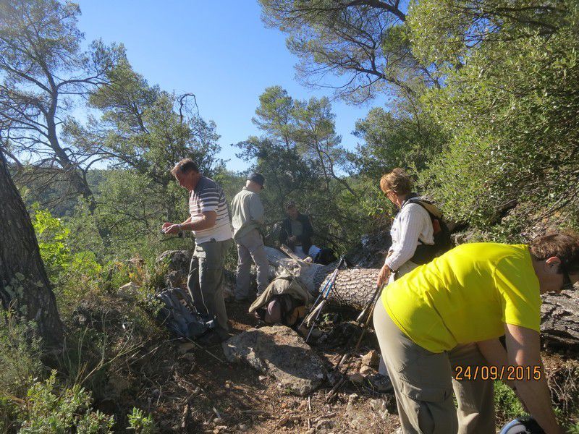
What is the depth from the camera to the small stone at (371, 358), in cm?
325.5
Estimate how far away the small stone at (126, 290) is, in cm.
385.4
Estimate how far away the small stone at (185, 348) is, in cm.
327.6
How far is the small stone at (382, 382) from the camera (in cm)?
283.2
